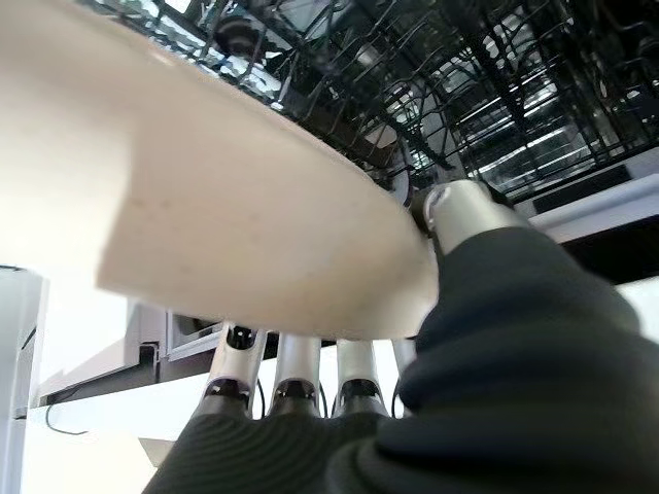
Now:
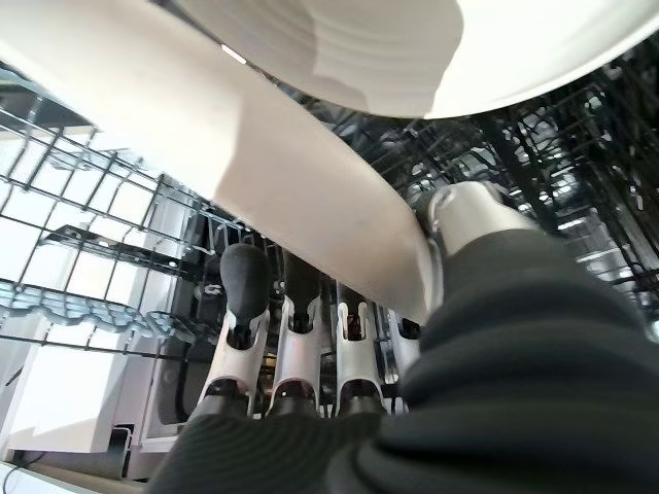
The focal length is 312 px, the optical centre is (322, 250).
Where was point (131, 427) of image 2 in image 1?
[156, 343]
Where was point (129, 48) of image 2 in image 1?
out of view
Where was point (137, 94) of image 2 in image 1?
out of view
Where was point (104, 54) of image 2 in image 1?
out of view
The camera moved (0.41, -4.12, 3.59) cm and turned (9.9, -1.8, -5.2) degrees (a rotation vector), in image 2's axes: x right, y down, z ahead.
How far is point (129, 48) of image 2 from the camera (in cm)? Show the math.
Match in image 1: out of view, so can't triangulate
Estimated depth ≈ 6.1 cm
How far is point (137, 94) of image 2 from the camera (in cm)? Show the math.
Match in image 1: out of view, so can't triangulate
Estimated depth ≈ 6.3 cm
